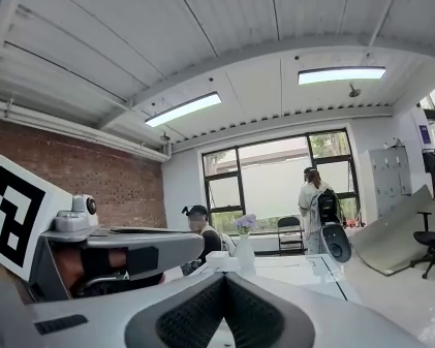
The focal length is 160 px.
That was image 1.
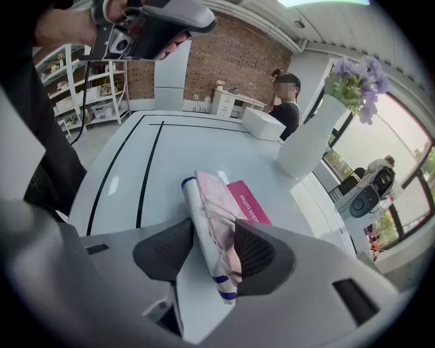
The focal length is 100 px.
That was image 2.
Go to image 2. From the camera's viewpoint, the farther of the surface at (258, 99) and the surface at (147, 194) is the surface at (258, 99).
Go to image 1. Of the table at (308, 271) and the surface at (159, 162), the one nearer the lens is the table at (308, 271).
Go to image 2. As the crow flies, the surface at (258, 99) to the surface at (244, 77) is 0.75 m.
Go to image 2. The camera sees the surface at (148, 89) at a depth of 1.66 m.
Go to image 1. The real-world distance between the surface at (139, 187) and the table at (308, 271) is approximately 3.52 m.
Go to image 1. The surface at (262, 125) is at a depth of 3.28 m.
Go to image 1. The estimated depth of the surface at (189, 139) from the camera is 3.89 m.
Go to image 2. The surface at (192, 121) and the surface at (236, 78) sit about 2.71 m from each other.
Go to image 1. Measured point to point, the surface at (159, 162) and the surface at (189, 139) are 1.07 m apart.
